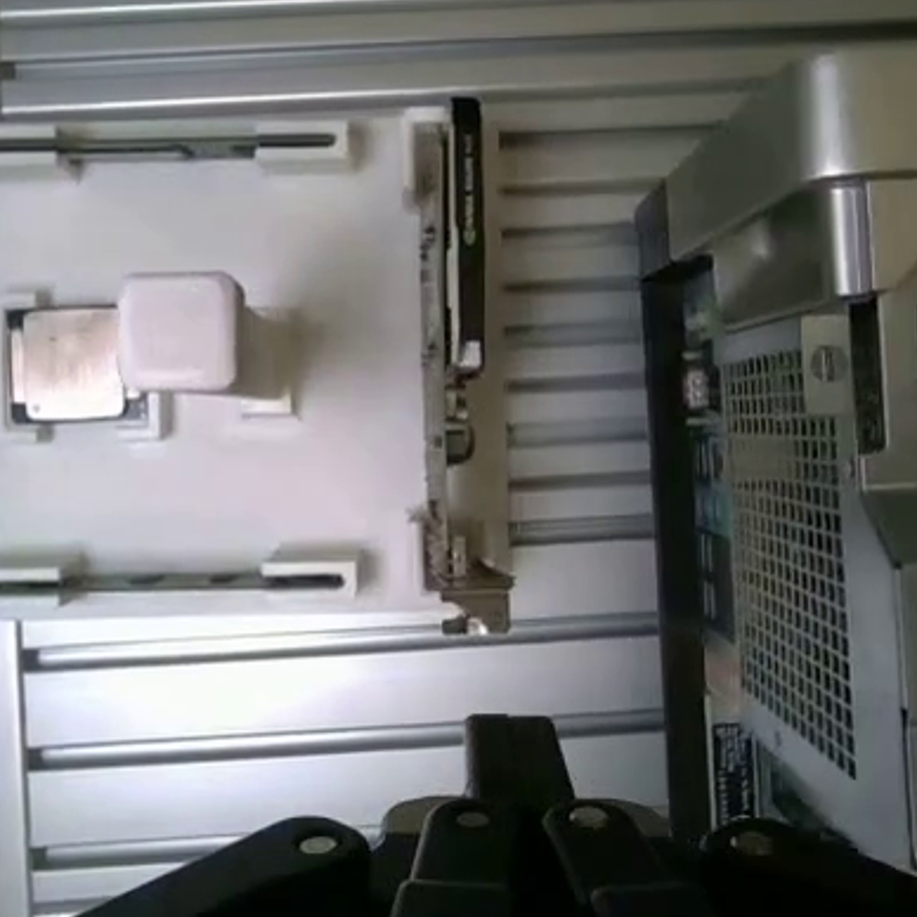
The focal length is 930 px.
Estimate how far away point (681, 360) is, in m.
0.355
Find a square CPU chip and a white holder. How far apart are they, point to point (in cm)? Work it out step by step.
Square CPU chip: pixel (62, 362), depth: about 35.2 cm
White holder: pixel (324, 478), depth: about 36.5 cm
Offset in the image plane: about 10.8 cm
Depth offset = 36.5 - 35.2 = 1.3 cm
Distance = sqrt(offset in the image plane^2 + depth offset^2) = sqrt(10.8^2 + 1.3^2) = 10.9 cm
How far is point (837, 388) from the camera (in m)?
0.224
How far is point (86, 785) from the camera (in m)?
0.372
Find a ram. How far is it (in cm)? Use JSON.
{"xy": [218, 145], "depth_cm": 35.1}
